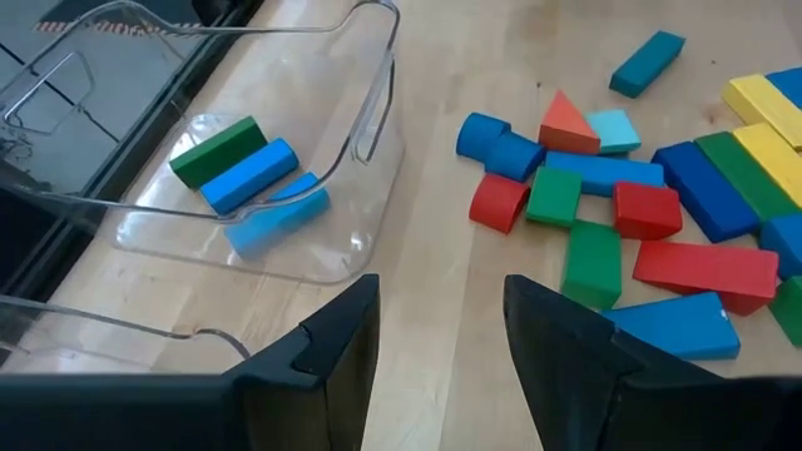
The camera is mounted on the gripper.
how long is the short blue block @ (x=271, y=162)

72 millimetres.

To pick up the short blue block @ (x=271, y=162), how wide is it across?

27 millimetres.

Looking at this photo, what's the depth of the long green block @ (x=207, y=160)?

321 millimetres.

How far off is the short blue block @ (x=271, y=162) from whoever took this picture?

311 millimetres.

